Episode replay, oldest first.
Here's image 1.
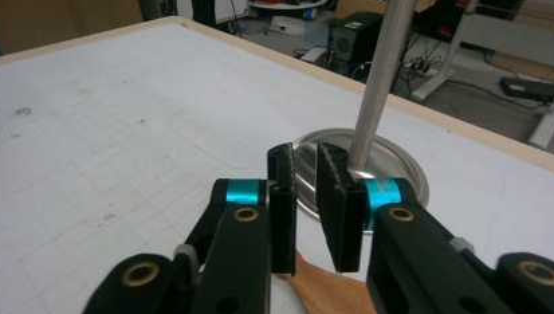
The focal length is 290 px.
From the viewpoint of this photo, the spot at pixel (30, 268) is 21cm away.
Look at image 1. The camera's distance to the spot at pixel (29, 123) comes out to 35cm.
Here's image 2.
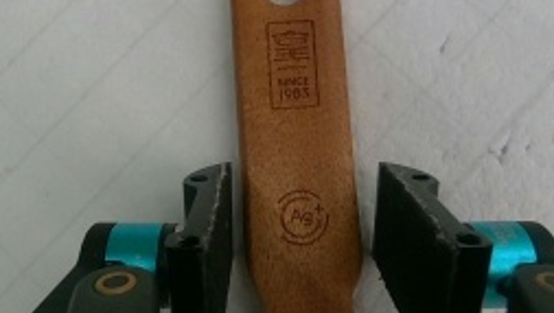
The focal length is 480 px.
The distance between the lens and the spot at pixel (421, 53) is 12cm.
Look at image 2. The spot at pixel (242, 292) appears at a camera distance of 11cm.
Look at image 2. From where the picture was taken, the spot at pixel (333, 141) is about 10cm away.
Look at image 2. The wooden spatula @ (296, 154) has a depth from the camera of 10cm.
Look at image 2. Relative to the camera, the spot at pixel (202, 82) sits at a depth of 12cm.
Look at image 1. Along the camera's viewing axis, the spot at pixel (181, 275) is 5cm out.
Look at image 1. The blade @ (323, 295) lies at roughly 20cm from the camera.
